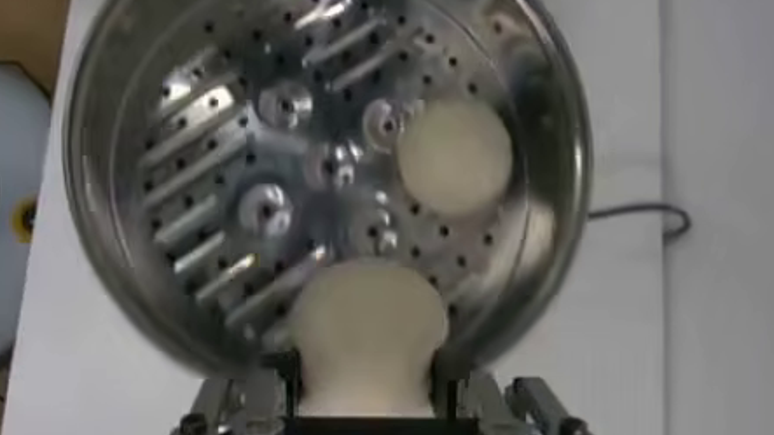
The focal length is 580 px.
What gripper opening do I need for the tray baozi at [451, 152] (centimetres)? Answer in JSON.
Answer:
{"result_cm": 7.3}
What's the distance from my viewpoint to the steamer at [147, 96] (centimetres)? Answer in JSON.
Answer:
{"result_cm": 37.9}
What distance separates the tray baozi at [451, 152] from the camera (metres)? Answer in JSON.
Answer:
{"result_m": 0.360}
